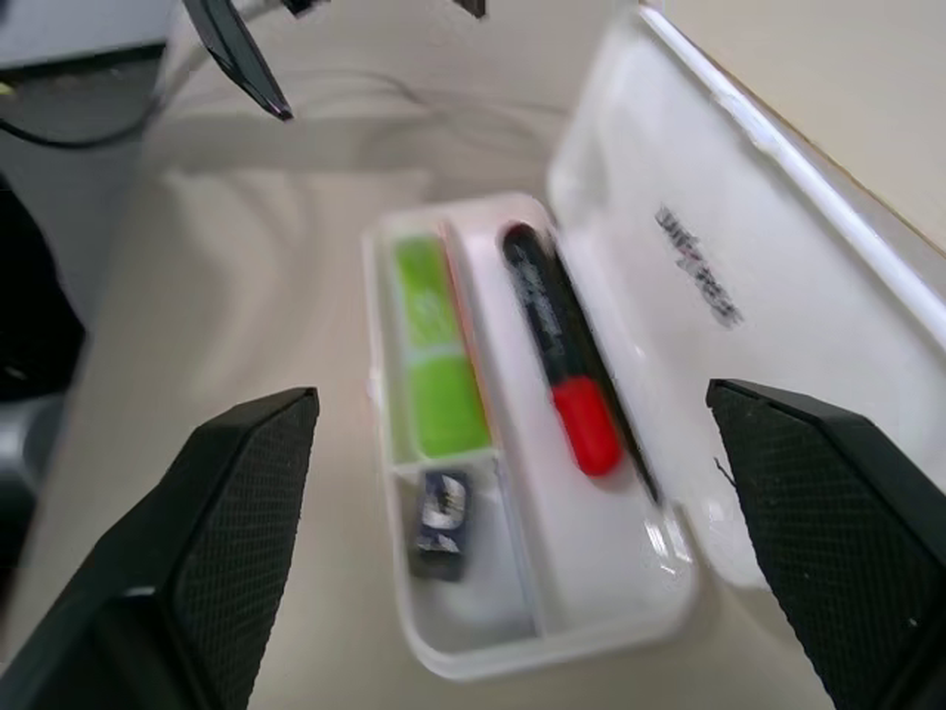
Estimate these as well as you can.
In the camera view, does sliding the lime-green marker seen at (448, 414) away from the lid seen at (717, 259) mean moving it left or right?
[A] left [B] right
[A] left
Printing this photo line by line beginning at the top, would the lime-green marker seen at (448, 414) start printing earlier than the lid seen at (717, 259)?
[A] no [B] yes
[A] no
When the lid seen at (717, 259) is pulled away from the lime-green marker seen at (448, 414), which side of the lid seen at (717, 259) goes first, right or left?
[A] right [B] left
[A] right
